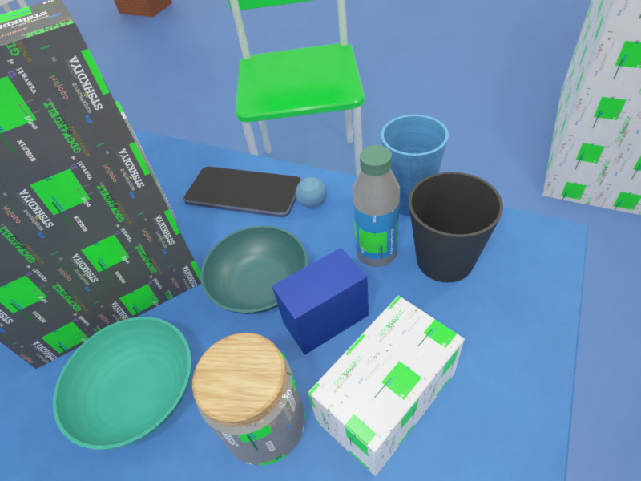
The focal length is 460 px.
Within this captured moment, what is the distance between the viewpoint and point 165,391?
446 mm

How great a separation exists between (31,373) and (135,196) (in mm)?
234

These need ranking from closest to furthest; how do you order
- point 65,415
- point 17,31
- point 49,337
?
1. point 17,31
2. point 65,415
3. point 49,337

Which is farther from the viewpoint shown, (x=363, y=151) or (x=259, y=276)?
(x=259, y=276)

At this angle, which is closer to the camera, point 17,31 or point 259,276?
point 17,31

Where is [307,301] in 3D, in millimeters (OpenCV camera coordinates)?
(-12, 56, 418)

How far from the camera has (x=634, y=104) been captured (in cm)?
138.8

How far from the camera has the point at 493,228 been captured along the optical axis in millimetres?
429

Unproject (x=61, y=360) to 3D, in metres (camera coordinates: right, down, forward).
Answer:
(-0.276, 0.128, 0.485)

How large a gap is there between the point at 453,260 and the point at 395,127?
0.18m

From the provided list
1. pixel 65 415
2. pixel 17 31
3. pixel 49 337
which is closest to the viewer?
pixel 17 31

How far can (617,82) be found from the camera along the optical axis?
1363mm

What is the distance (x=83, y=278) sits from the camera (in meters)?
0.44

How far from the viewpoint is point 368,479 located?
0.38 metres

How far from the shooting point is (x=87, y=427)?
0.42 metres

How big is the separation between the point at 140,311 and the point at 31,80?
0.27 m

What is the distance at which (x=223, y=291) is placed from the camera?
0.51m

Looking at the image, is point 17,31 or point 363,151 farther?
point 363,151

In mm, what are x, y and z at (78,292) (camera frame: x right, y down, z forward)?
(-237, 51, 447)

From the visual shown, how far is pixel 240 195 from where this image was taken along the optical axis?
0.61 m

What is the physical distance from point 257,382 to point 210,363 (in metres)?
0.04

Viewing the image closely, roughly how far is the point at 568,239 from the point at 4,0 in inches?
66.84

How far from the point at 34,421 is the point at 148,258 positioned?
19.0 centimetres
